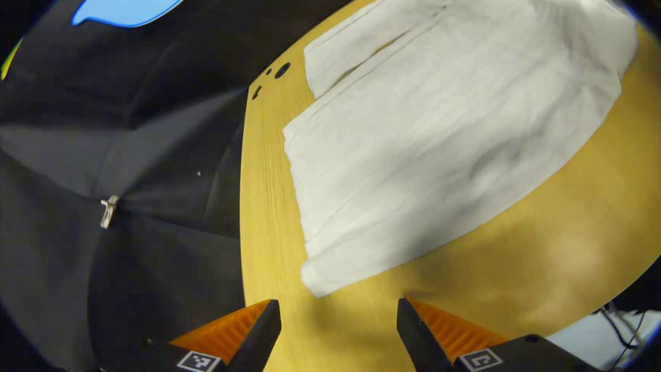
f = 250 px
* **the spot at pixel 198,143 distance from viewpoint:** 25.4 inches
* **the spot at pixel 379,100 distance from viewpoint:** 10.4 inches
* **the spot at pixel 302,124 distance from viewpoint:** 13.7 inches
